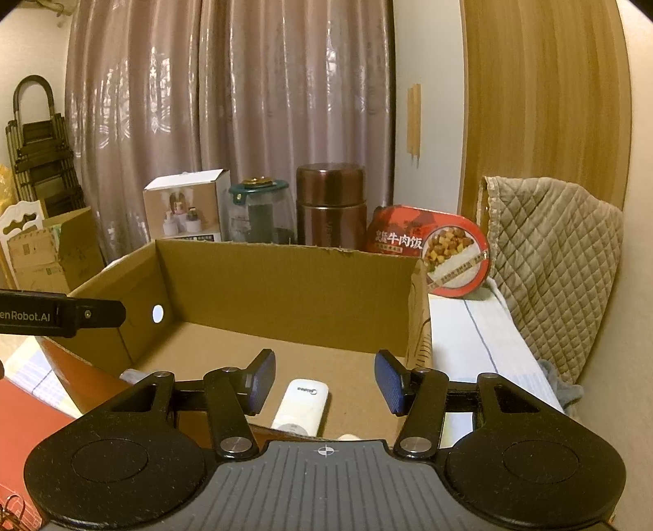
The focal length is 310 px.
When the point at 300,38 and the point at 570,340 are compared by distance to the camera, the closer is the point at 570,340.
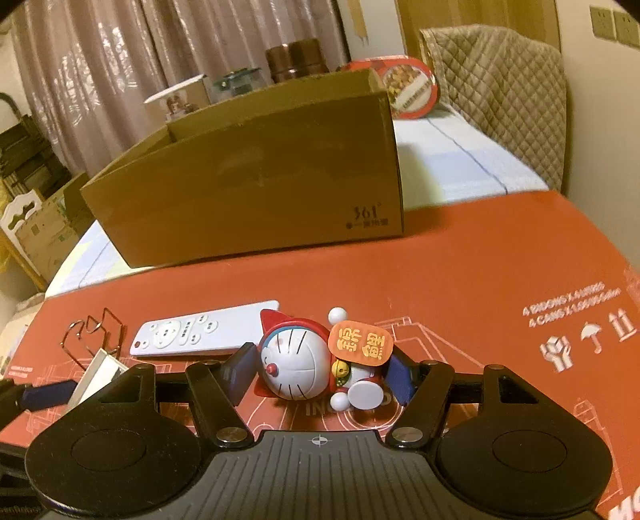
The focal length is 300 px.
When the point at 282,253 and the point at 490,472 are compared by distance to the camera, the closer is the point at 490,472.
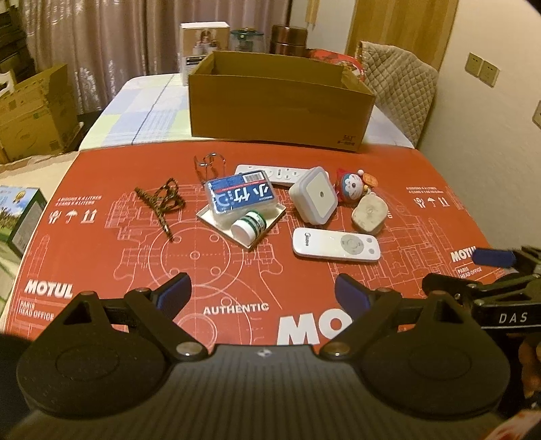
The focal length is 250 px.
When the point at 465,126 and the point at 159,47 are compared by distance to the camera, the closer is the point at 465,126.
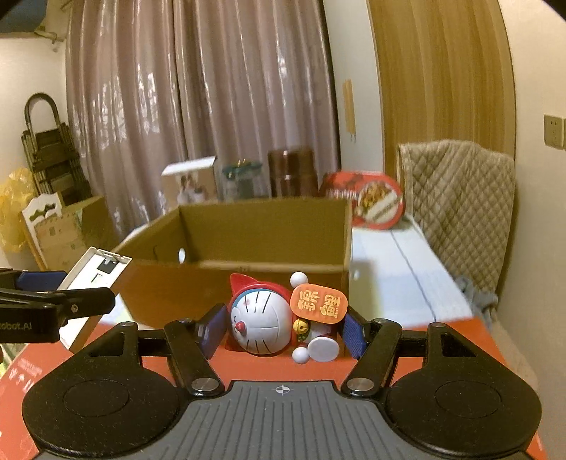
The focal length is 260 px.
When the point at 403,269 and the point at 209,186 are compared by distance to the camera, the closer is the point at 403,269.
